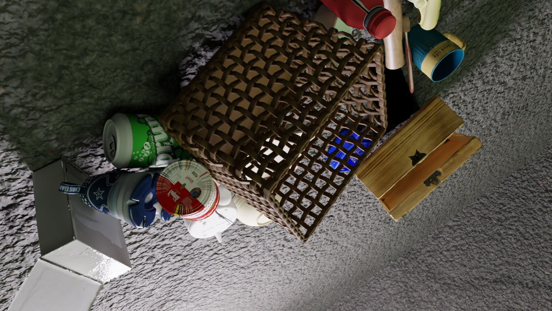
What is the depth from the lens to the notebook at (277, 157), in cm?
93.7
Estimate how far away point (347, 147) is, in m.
1.024
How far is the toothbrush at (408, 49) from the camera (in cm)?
85.2
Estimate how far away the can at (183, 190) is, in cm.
64.9
